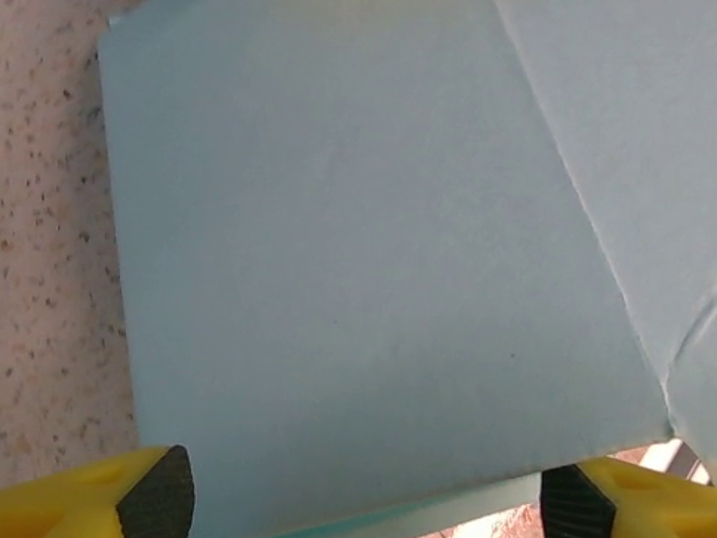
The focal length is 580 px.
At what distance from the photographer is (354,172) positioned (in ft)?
0.370

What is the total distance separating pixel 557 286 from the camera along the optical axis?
91 millimetres

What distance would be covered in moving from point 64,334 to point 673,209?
17.6 cm

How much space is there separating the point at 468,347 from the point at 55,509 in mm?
63

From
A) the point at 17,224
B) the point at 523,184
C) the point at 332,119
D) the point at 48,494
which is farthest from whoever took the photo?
the point at 17,224

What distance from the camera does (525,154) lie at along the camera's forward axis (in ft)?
0.321

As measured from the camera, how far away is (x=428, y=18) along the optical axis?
0.112 meters

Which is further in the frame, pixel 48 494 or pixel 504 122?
pixel 504 122

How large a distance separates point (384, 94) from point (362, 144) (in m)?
0.011

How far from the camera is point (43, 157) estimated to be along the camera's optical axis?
196 mm

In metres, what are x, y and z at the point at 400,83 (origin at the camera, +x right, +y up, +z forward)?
(0.008, 0.036, 0.112)

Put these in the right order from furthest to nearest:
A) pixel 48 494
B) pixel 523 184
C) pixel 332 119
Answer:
pixel 332 119 > pixel 523 184 > pixel 48 494

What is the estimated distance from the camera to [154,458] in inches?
3.24

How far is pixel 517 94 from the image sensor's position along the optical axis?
101 millimetres

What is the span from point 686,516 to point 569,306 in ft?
0.106

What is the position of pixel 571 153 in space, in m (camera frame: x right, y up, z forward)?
(0.035, 0.019, 0.095)

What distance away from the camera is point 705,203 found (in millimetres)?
87

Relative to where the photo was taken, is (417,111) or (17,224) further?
(17,224)

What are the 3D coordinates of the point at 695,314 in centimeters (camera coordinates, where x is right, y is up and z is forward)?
(5.0, -0.7, 8.5)

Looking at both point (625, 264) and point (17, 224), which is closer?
point (625, 264)

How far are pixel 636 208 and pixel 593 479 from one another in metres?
0.042

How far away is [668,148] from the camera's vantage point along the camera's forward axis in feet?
0.298

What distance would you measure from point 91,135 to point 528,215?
165mm
